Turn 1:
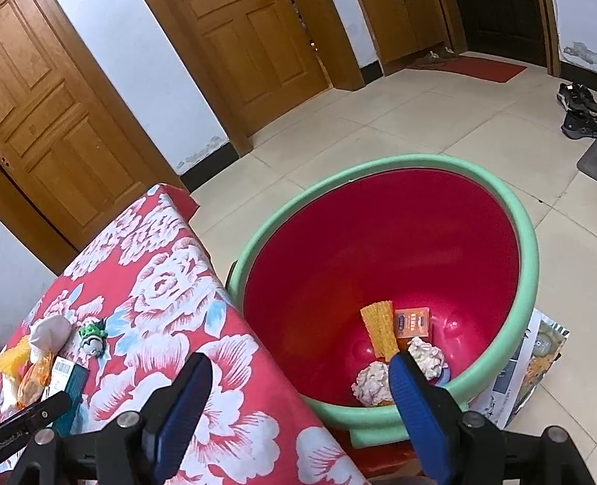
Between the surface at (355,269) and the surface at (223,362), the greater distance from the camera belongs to the surface at (355,269).
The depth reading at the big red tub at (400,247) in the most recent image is 0.36 metres.
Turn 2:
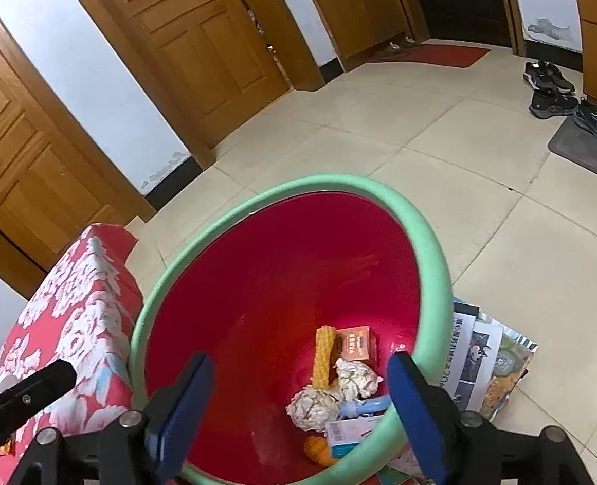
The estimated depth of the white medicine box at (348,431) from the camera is 0.28 metres.
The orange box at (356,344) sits 0.37 metres from the camera.
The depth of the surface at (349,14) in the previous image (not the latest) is 1.63 metres.
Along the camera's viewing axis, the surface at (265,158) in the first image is 1.68 metres out.
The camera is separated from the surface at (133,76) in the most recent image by 1.30 metres.
